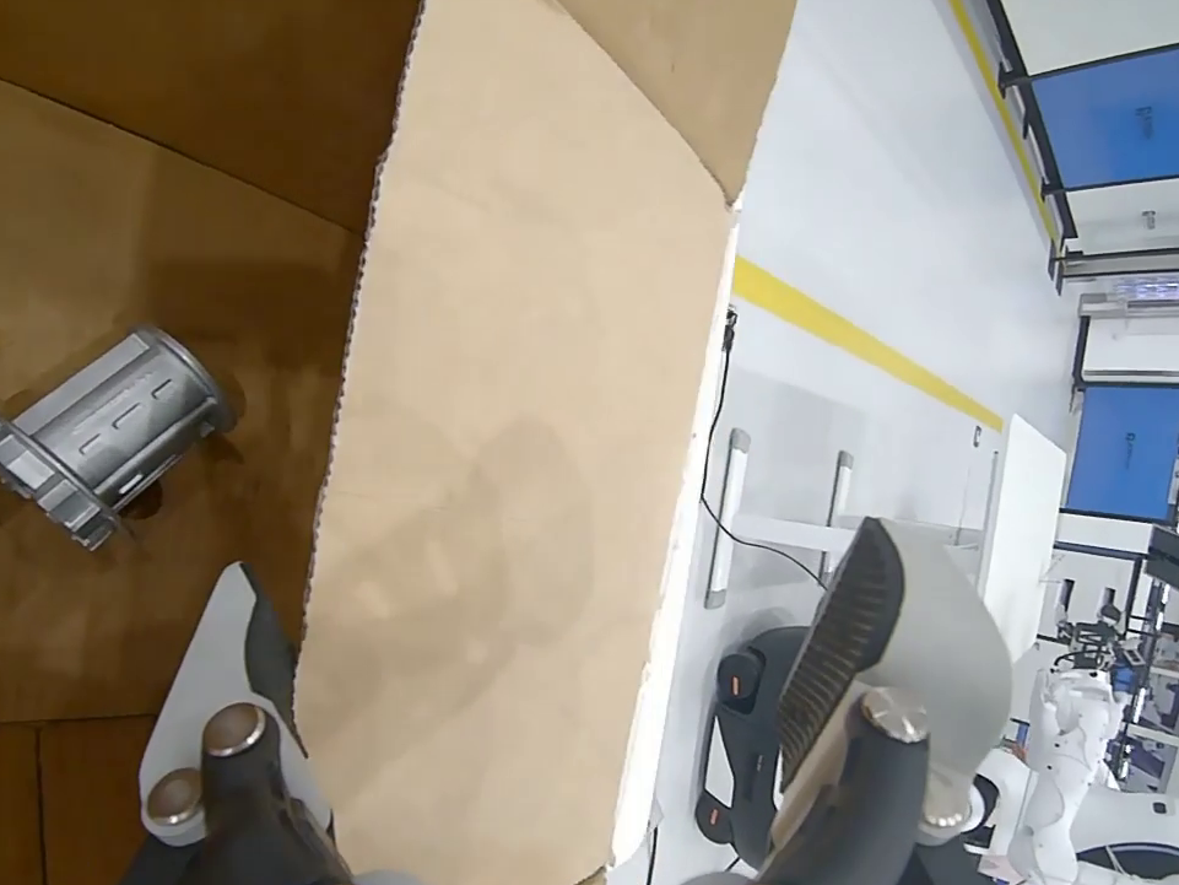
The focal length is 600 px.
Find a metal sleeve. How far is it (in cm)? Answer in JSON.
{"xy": [108, 432], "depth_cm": 18.8}
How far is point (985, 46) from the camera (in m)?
2.448
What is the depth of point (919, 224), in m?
2.144
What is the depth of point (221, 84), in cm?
17.2
